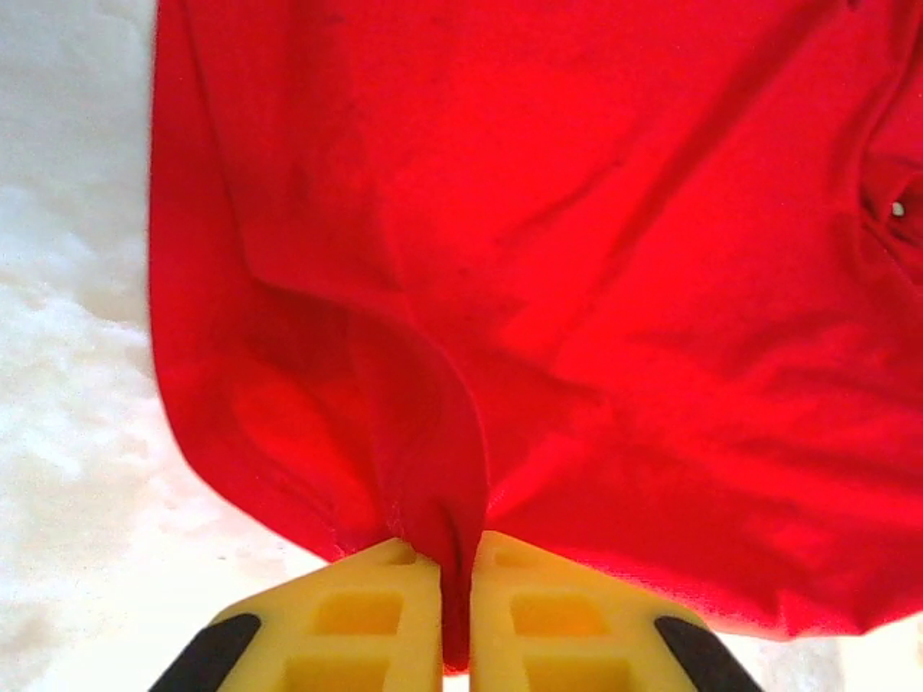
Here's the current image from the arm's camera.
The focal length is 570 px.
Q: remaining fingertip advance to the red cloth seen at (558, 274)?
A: 19.9 cm
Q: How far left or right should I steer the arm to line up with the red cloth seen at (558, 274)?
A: Right by 5.0 cm
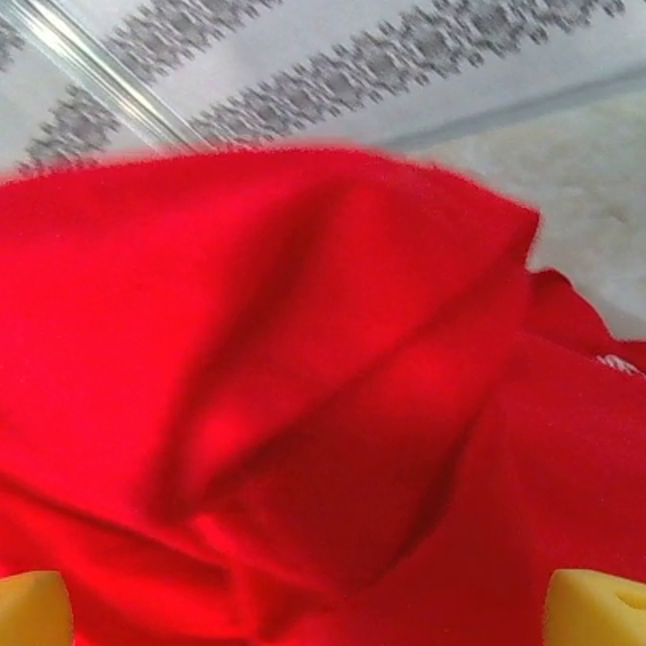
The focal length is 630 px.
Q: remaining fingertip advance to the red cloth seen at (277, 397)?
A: 1.4 cm
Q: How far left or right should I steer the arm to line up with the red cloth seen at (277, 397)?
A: Left by 0.5 cm
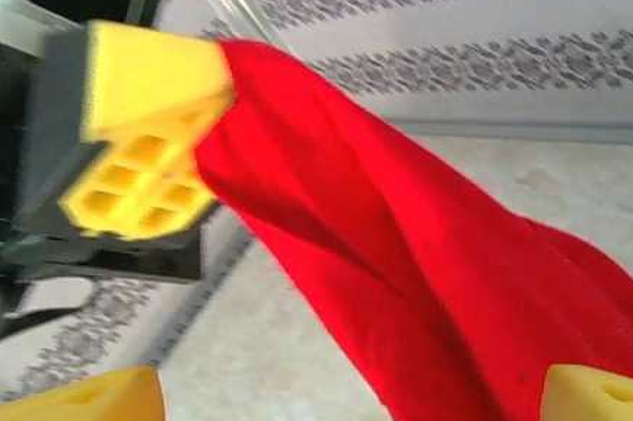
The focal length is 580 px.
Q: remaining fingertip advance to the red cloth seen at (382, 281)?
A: 4.5 cm
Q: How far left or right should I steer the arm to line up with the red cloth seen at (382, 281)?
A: Right by 0.8 cm
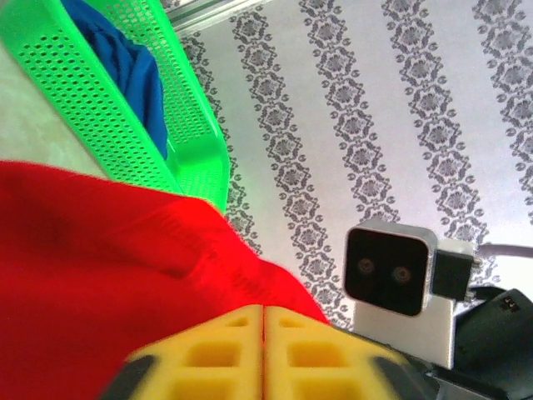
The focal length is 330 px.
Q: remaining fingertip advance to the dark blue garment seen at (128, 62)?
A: 37.1 cm
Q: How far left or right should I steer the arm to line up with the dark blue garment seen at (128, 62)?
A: Left by 16.9 cm
